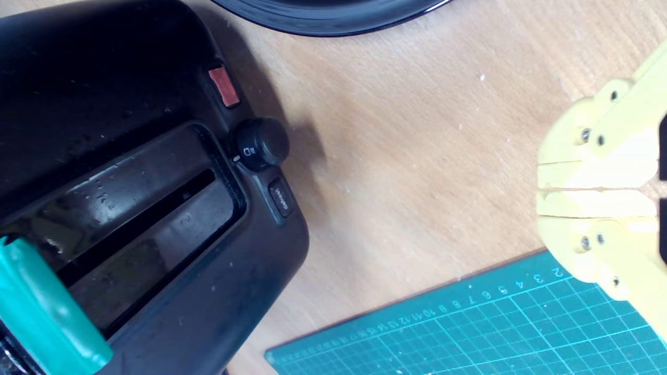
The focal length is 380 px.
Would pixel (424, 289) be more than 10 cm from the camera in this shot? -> Yes
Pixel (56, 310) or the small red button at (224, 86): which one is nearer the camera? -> I'd say pixel (56, 310).
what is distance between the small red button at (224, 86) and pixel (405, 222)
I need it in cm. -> It's about 17.9 cm.
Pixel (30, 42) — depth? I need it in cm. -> About 18.5 cm.
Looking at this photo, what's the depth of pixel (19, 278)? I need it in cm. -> Estimated at 13.9 cm.
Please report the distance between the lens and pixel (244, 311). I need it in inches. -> That's 10.4 in.
